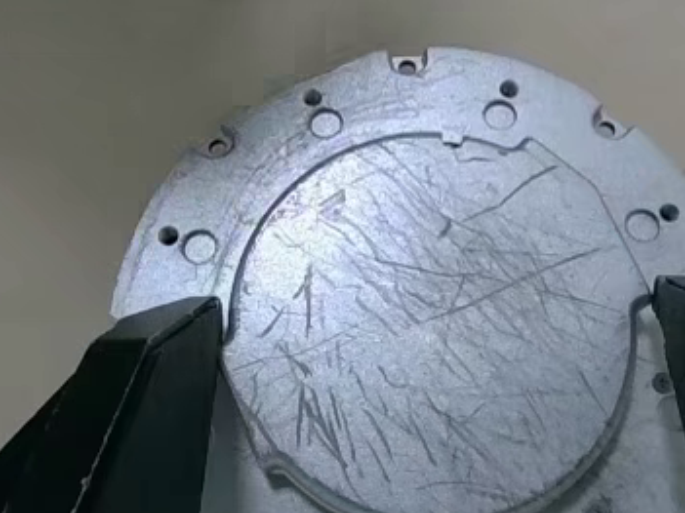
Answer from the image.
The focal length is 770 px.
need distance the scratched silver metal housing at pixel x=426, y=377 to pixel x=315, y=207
Roughly 27 millimeters
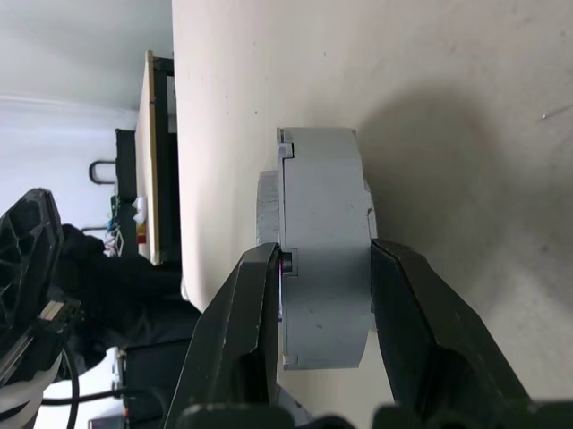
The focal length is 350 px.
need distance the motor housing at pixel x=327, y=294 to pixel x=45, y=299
Roughly 170 millimeters
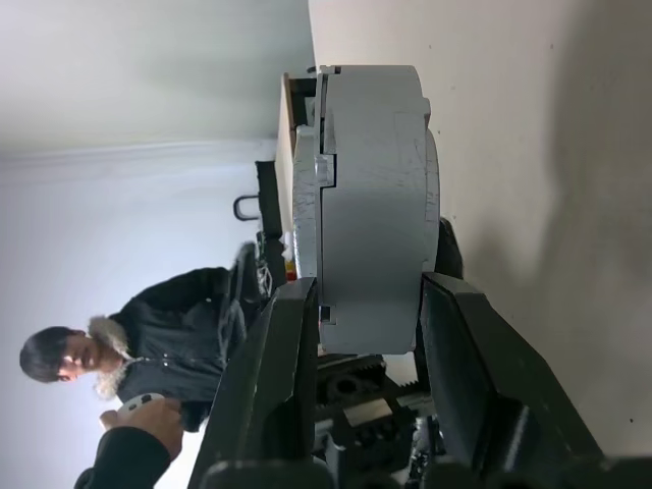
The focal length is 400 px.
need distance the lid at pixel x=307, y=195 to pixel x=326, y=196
Roughly 8 millimeters
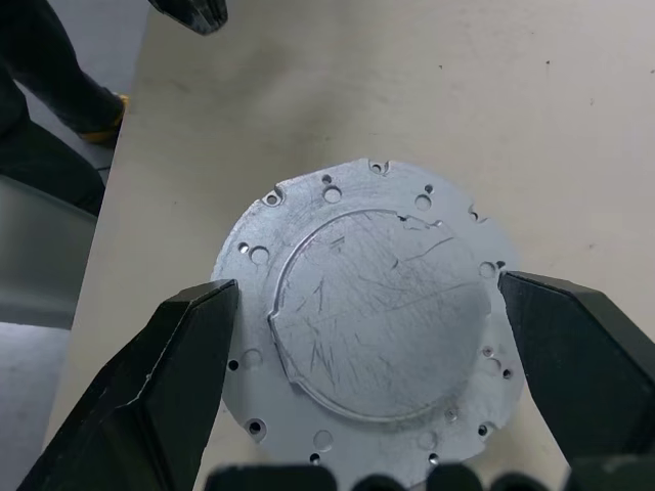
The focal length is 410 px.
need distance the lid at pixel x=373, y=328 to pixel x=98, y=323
Roughly 101 millimeters
